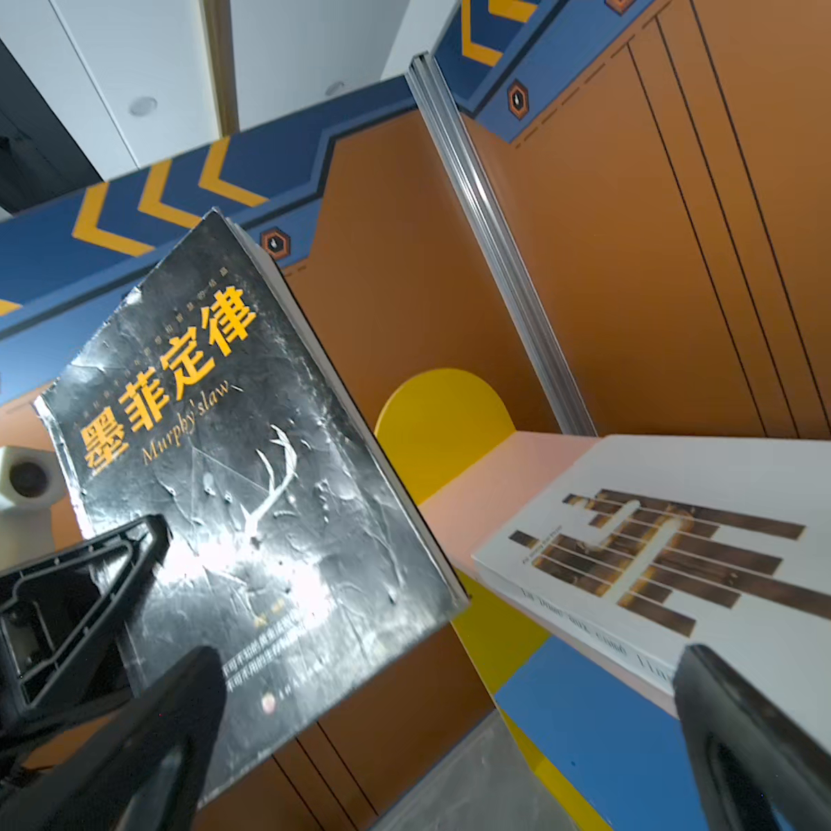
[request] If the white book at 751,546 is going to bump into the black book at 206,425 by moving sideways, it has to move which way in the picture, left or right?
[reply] left
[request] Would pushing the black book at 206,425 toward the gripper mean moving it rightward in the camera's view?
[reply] yes
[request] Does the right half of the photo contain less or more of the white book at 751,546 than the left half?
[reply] more
